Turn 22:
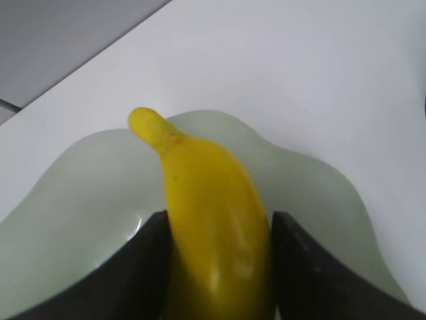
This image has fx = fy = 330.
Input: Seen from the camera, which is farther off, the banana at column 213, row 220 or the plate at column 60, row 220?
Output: the plate
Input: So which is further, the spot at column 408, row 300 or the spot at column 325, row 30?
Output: the spot at column 325, row 30
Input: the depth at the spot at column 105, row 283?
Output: about 74 millimeters
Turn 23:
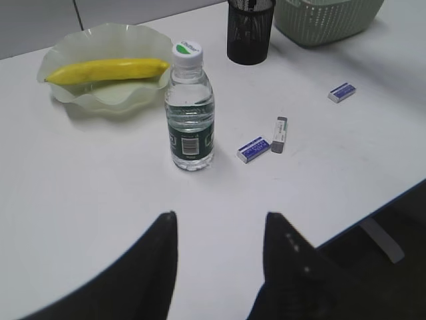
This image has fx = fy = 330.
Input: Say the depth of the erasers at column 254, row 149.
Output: about 454 millimeters
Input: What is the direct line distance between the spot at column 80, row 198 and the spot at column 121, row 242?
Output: about 85 millimeters
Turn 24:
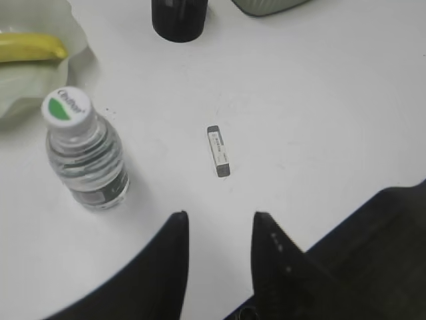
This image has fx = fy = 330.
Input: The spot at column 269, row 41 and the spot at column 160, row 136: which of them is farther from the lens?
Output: the spot at column 269, row 41
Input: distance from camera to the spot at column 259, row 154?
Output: about 414 millimeters
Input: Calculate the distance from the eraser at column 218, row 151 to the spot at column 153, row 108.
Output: about 100 millimeters
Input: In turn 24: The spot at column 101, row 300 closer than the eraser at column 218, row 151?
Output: yes
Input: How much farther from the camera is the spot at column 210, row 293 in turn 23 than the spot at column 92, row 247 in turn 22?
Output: 134 millimeters
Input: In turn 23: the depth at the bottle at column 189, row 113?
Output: about 364 millimeters
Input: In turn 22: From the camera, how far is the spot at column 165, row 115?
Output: about 231 millimeters
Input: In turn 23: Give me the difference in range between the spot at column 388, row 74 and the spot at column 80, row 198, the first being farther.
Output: about 173 millimeters
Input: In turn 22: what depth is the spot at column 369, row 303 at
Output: about 66 millimeters
